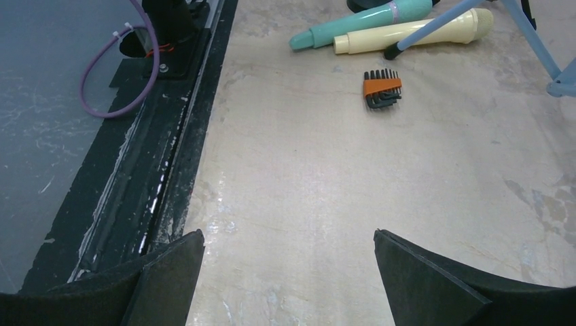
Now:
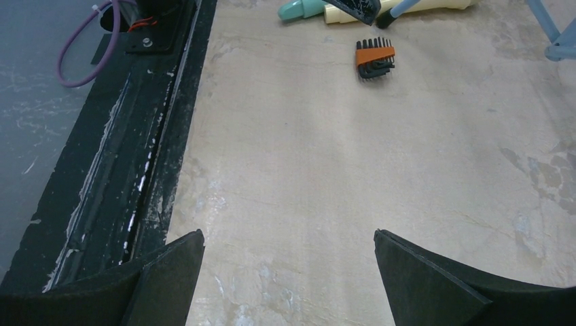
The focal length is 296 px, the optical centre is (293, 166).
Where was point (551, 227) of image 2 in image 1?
[557, 261]
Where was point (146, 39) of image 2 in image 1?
[162, 65]
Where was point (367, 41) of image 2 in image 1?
[375, 72]
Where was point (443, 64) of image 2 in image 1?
[448, 95]
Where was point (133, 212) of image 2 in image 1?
[144, 234]
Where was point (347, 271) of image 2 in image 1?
[354, 300]
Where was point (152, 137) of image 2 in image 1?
[165, 160]
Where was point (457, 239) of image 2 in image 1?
hidden
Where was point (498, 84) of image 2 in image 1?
[501, 117]
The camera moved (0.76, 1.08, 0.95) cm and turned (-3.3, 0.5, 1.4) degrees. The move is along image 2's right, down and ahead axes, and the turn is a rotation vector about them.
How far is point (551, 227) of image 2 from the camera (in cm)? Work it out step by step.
In image 1: (557, 261)
Lens distortion: small
Corrected for the turn = (557, 261) rotated by (3.3, -0.5, -1.4) degrees = (550, 236)
Disparity in y = 236 - 227 = 9 px, too small to triangulate
Depth by eye ~ 28.3 cm
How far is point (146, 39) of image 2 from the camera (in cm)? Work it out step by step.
In image 1: (162, 65)
Lens distortion: small
Corrected for the turn = (162, 65) rotated by (3.3, -0.5, -1.4) degrees = (153, 48)
Disparity in y = 48 - 39 = 9 px, too small to triangulate
Depth by eye ~ 43.7 cm
